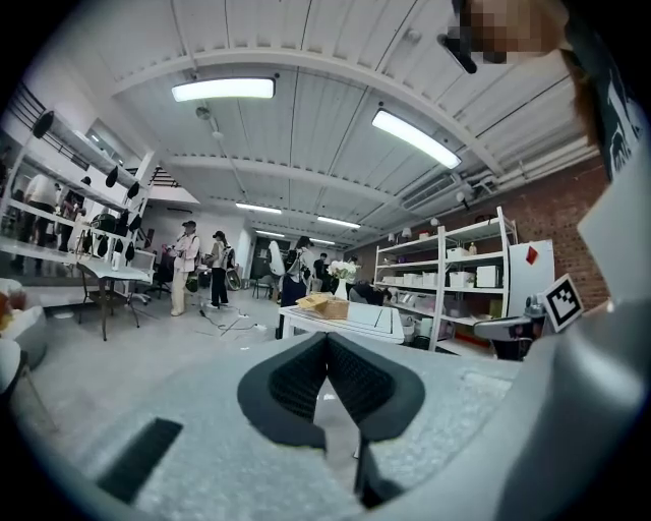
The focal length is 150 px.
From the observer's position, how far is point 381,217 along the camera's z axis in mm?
4244

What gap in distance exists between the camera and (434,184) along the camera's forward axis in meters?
2.192

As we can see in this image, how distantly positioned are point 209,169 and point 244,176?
0.854 meters

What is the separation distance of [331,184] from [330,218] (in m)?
1.284

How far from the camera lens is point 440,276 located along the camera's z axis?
208.4 cm

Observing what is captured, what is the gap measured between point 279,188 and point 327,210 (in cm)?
151.0

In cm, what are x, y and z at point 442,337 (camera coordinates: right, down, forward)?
(200.0, 137.8, 206.4)

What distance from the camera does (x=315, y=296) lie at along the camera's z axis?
0.788 metres

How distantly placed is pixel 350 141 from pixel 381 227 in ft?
11.380

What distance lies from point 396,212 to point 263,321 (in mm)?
4045

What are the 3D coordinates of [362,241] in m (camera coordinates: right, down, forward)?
(1.500, -0.618, 6.116)

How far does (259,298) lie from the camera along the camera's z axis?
452.6 centimetres

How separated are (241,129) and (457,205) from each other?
13.417 ft

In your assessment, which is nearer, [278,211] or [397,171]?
[397,171]

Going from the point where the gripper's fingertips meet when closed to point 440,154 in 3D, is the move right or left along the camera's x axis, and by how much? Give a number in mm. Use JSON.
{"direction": "right", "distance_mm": 1350}

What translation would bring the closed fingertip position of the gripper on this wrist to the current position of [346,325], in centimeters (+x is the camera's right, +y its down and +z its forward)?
(8.2, 24.6, 52.4)

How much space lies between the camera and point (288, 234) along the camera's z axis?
17.561ft

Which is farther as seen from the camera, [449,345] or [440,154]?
[449,345]

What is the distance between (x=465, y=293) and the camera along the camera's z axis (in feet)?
6.864

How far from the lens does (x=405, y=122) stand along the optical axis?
112.2cm

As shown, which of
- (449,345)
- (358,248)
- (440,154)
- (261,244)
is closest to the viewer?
(440,154)

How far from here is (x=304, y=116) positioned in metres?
1.577

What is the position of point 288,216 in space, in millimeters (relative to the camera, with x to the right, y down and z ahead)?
(-1230, -1339, 4878)

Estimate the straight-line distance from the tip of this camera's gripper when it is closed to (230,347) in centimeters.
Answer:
210.6

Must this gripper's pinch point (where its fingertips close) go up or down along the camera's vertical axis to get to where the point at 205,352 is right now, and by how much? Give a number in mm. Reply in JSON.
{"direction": "down", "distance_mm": 983}

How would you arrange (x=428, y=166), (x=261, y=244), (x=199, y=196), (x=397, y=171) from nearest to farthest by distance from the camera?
(x=428, y=166)
(x=397, y=171)
(x=199, y=196)
(x=261, y=244)

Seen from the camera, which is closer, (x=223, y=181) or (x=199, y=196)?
(x=223, y=181)
